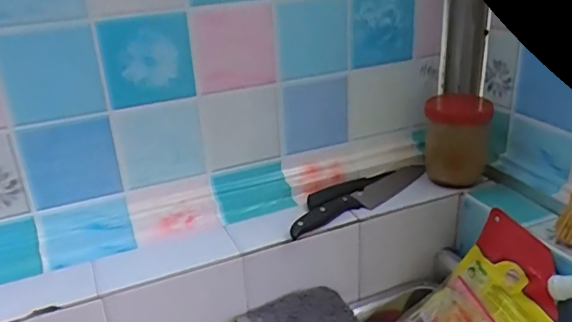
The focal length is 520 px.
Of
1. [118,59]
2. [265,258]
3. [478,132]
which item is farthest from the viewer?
[478,132]

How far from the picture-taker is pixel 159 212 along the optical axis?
616mm

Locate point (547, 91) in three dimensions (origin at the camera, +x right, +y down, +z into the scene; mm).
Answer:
(316, -84, 632)

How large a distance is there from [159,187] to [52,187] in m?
0.116

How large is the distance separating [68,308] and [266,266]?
0.207 metres

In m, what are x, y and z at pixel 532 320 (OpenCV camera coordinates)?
(0.256, 0.166, 0.544)

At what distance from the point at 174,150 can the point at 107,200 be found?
0.316ft

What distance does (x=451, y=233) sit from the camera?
26.97 inches

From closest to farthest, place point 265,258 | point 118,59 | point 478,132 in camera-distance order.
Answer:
1. point 118,59
2. point 265,258
3. point 478,132

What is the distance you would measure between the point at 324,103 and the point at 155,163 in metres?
0.223

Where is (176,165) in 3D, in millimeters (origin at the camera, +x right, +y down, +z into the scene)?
(-130, 5, 617)

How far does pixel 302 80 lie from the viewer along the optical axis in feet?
2.104

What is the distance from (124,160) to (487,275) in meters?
0.438

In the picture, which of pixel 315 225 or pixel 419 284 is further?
pixel 419 284

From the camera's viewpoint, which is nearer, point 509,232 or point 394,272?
point 509,232

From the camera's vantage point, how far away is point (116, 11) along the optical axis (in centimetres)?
54.5

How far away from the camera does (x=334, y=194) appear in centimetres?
64.9

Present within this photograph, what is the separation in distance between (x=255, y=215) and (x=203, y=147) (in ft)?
0.356

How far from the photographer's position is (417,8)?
26.74 inches

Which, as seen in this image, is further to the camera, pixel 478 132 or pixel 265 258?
pixel 478 132

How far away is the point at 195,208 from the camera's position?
629mm

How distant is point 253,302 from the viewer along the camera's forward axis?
0.599 meters

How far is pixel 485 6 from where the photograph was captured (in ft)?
2.221
